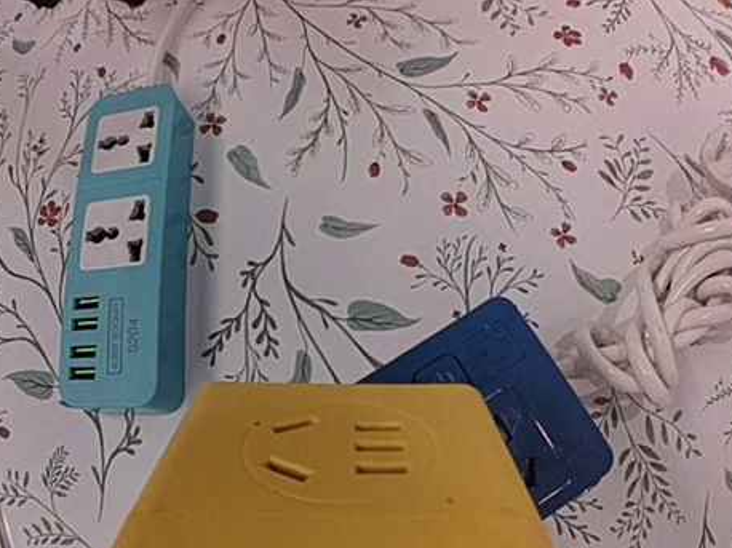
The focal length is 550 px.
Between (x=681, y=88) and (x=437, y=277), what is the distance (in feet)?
0.64

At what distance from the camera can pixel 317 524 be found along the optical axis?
0.216 ft

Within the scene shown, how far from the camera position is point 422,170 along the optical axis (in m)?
0.26

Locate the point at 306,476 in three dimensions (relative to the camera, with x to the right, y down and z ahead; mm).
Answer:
(-9, 30, 77)

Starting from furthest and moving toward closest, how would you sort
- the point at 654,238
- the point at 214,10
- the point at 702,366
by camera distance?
1. the point at 214,10
2. the point at 654,238
3. the point at 702,366

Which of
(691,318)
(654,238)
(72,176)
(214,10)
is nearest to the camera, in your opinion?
(691,318)

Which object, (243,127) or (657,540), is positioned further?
(243,127)

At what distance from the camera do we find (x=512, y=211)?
0.25m

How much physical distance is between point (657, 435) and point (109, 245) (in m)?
0.26

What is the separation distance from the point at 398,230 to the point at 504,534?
0.643 ft

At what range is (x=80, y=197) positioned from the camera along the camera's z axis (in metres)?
0.23

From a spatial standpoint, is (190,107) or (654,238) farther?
(190,107)

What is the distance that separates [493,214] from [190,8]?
225 mm

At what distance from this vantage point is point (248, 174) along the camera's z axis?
265mm

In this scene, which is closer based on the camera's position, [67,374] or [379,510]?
[379,510]

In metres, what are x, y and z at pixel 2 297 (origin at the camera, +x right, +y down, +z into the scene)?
(-0.197, 0.011, 0.251)

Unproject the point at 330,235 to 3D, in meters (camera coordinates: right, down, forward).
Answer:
(-0.017, -0.018, 0.253)

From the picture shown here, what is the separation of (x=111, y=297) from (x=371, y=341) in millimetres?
115

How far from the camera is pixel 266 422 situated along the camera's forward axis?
91 millimetres

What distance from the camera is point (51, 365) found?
0.783 feet

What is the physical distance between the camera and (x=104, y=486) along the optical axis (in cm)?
22.0

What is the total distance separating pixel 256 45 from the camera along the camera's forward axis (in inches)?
11.50

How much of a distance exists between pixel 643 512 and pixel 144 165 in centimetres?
27.8
